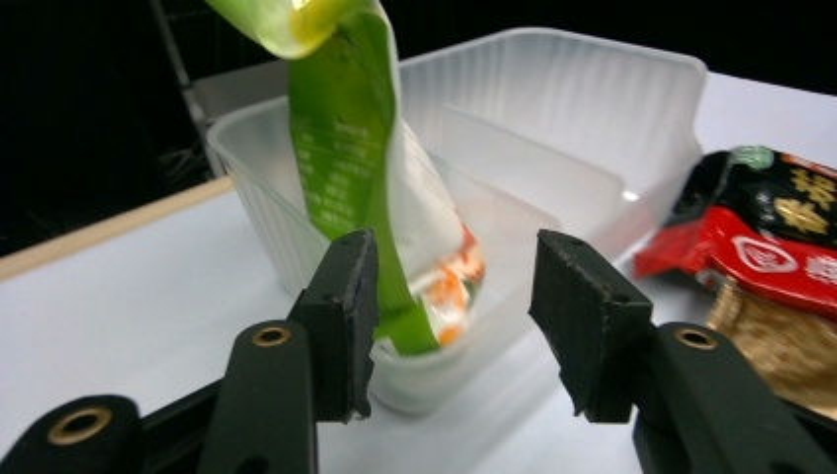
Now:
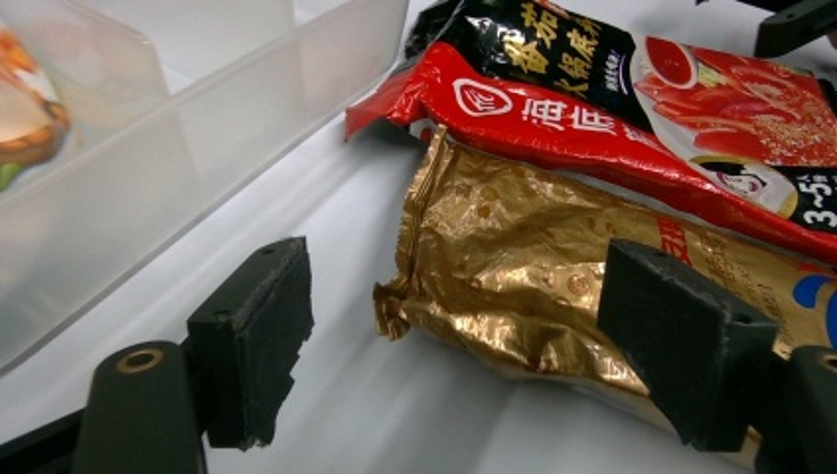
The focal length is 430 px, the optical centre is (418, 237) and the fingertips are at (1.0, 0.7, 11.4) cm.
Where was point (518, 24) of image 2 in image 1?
[789, 189]
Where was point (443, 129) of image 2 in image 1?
[733, 282]
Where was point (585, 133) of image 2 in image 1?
out of view
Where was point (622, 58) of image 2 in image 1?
out of view
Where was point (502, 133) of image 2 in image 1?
[791, 289]
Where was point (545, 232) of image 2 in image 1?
out of view
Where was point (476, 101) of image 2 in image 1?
[758, 258]
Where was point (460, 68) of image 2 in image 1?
[739, 228]
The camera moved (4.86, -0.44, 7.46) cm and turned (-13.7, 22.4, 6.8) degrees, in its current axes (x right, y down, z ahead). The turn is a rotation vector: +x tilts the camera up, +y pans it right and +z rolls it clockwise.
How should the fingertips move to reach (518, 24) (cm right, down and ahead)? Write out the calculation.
Same point in image 1: (789, 189)
Lens distortion: small
With the camera's turn undone = (789, 189) rotated by (13.7, -22.4, -6.8) degrees = (561, 72)
Parallax in y = 72 - 24 = 48 px
Pixels from centre = 72 - 237 = -165 px
Depth = (focal length * move down - pixels from centre * move ahead) / parallax = (430 * (-0.44) - (-165) * 7.46) / 48 = (-189.2 - (-1230.9)) / 48 = 1041.7 / 48 = 21.7 cm
Right of the camera = (x - centre x) * depth / focal length = (518 - 418) * 21.7 / 430 = 5.0 cm
Down from the camera = (y - centre y) * depth / focal length = (24 - 237) * 21.7 / 430 = -10.7 cm
From the fingertips = (right, down, depth) - fingertips = (5.0, -10.7, 21.7) - (1.0, 0.7, 11.4) = (4.0, -11.4, 10.3) cm
Between the fingers? no
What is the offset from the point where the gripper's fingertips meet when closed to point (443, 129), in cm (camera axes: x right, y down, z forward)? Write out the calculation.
Same point in image 1: (733, 282)
Lens distortion: small
With the camera's turn undone = (733, 282) rotated by (13.7, -22.4, -6.8) degrees = (523, 156)
Parallax in x = 523 - 443 = 80 px
Pixels from centre = 523 - 418 = 105 px
Depth = (focal length * move right - pixels from centre * move ahead) / parallax = (430 * 4.86 - 105 * 7.46) / 80 = (2089.8 - 783.3) / 80 = 1306.5 / 80 = 16.3 cm
Right of the camera = (x - centre x) * depth / focal length = (443 - 418) * 16.3 / 430 = 0.9 cm
Down from the camera = (y - centre y) * depth / focal length = (129 - 237) * 16.3 / 430 = -4.1 cm
From the fingertips = (right, down, depth) - fingertips = (0.9, -4.1, 16.3) - (1.0, 0.7, 11.4) = (-0.1, -4.8, 4.9) cm
Between the fingers? no
